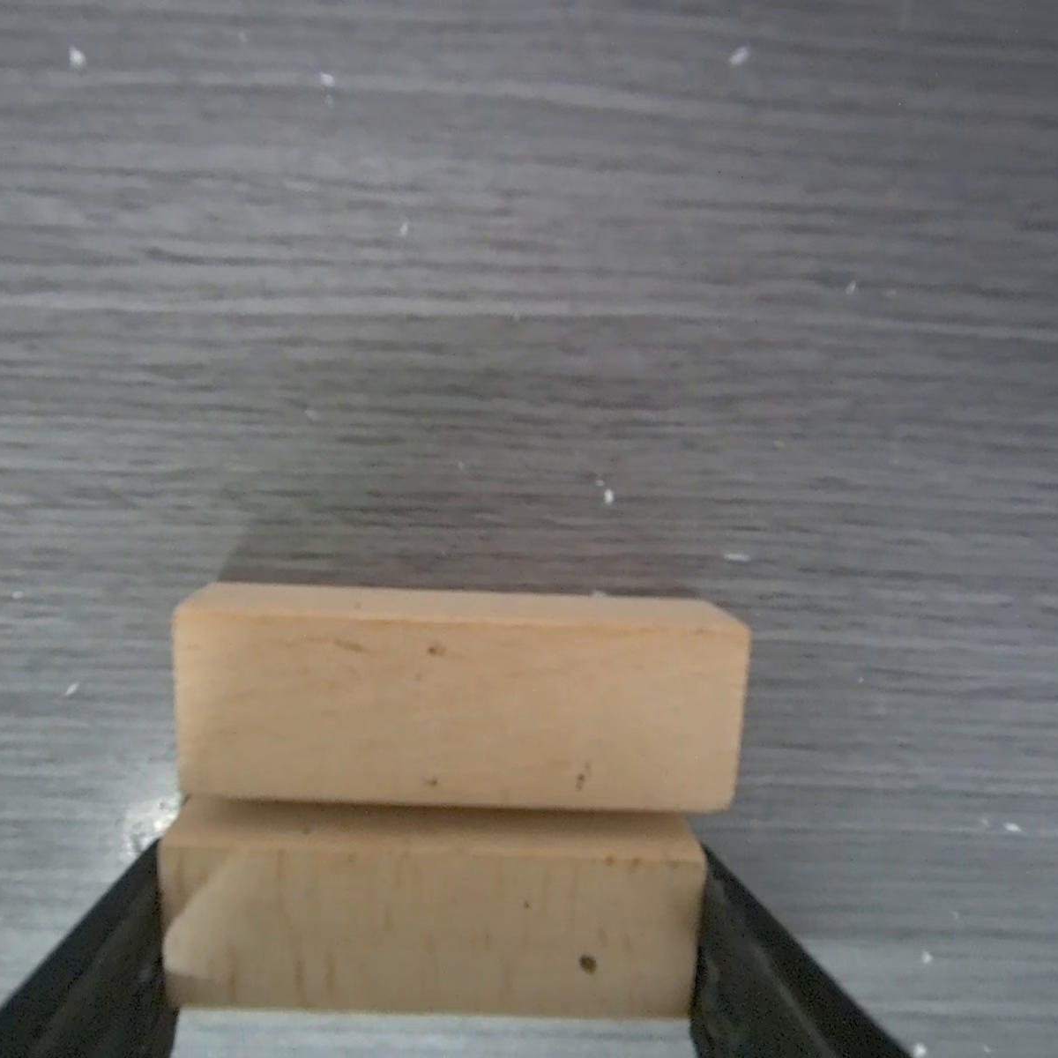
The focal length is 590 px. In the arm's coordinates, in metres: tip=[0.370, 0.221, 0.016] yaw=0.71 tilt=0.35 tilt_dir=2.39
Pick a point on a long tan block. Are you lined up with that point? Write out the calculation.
Long tan block: at (323, 905)
Going straight down, the gripper lands at: (456, 869)
Gap right in the image ≈ -0.016 m
Gap up in the image ≈ 0.009 m (as if seen from straight overhead; perspective puts the point's pixel below the landing spot)
Image right, in the arm's axes = (cos(yaw), sin(yaw)) = (cos(0.71), sin(0.71)) = (0.758, 0.652)
Image up, in the arm's axes = (-sin(yaw), cos(yaw)) = (-0.652, 0.758)
Move = gap right · image right + gap up · image up = -0.016 · (0.758, 0.652) + 0.009 · (-0.652, 0.758) = (-0.018, -0.004) m
Goal = tip + move = (0.370, 0.221) + (-0.018, -0.004) = (0.352, 0.217) m
Length of the move = √((-0.018)² + (-0.004)²) = 0.018 m
Lined up (within 0.02 m)? 0.018 < 0.02, so yes
